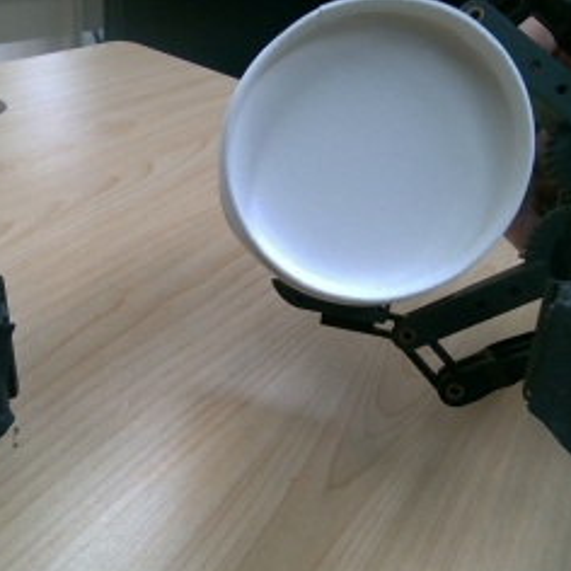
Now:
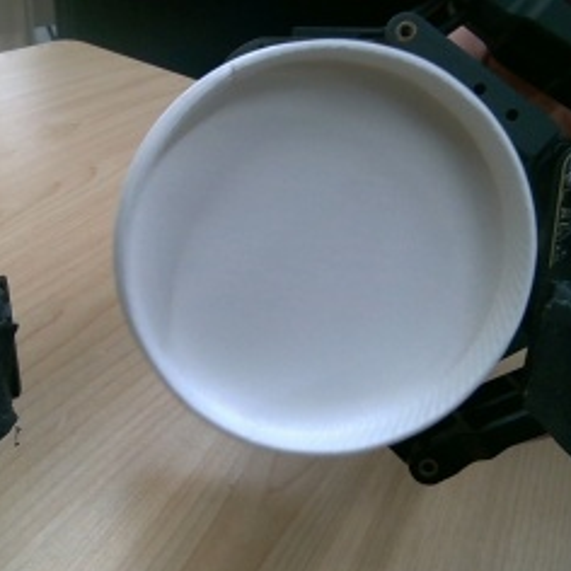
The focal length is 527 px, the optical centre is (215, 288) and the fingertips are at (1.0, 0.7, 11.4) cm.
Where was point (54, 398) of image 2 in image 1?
[115, 384]
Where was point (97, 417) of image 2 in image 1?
[159, 404]
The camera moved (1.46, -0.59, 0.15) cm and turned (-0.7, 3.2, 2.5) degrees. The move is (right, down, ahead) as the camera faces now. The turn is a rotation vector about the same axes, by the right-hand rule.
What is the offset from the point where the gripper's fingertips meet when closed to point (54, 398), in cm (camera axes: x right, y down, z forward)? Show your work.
Match in image 1: (115, 384)
Lens distortion: small
Corrected for the turn = (115, 384) rotated by (0.7, -3.2, -2.5) degrees = (89, 383)
Parallax in x = 89 - 54 = 35 px
Pixels from centre = 89 - 215 = -126 px
Depth = (focal length * move right - pixels from centre * move ahead) / parallax = (527 * 1.46 - (-126) * 0.15) / 35 = (769.42 - (-18.9)) / 35 = 788.32 / 35 = 22.5 cm
Right of the camera = (x - centre x) * depth / focal length = (54 - 215) * 22.5 / 527 = -6.9 cm
Down from the camera = (y - centre y) * depth / focal length = (398 - 288) * 22.5 / 527 = 4.7 cm
Offset = (right, down, depth) - fingertips = (-6.9, 4.7, 22.5) - (1.0, 0.7, 11.4) = (-7.9, 4.0, 11.1) cm
Would closing now pinch that exact spot? no
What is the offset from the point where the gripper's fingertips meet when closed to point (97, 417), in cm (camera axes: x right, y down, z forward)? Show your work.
Match in image 1: (159, 404)
Lens distortion: small
Corrected for the turn = (159, 404) rotated by (0.7, -3.2, -2.5) degrees = (134, 401)
Parallax in x = 134 - 97 = 37 px
Pixels from centre = 134 - 215 = -81 px
Depth = (focal length * move right - pixels from centre * move ahead) / parallax = (527 * 1.46 - (-81) * 0.15) / 37 = (769.42 - (-12.15)) / 37 = 781.57 / 37 = 21.1 cm
Right of the camera = (x - centre x) * depth / focal length = (97 - 215) * 21.1 / 527 = -4.7 cm
Down from the camera = (y - centre y) * depth / focal length = (417 - 288) * 21.1 / 527 = 5.2 cm
Offset = (right, down, depth) - fingertips = (-4.7, 5.2, 21.1) - (1.0, 0.7, 11.4) = (-5.7, 4.5, 9.7) cm
Would closing now pinch that exact spot? no
